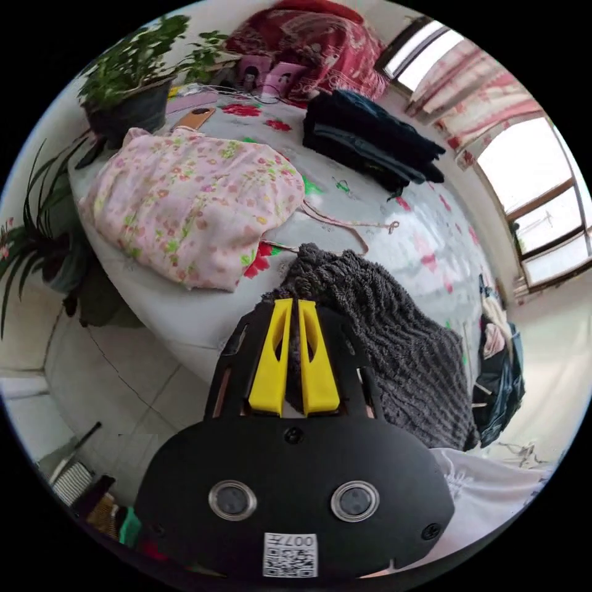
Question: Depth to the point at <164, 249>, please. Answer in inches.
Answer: Looks like 7.0 in.

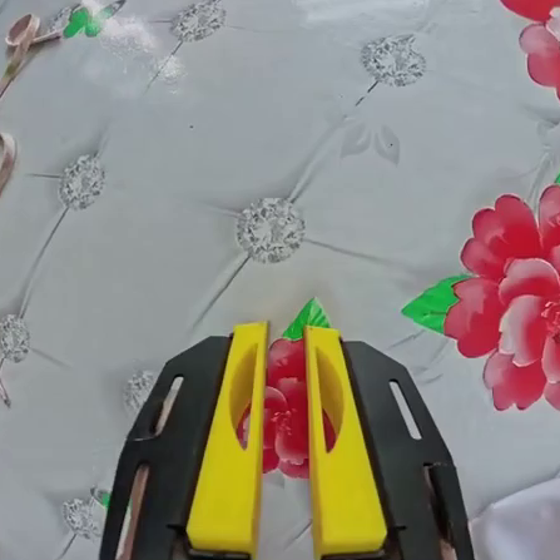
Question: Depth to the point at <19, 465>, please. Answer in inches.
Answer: Looks like 11.2 in.

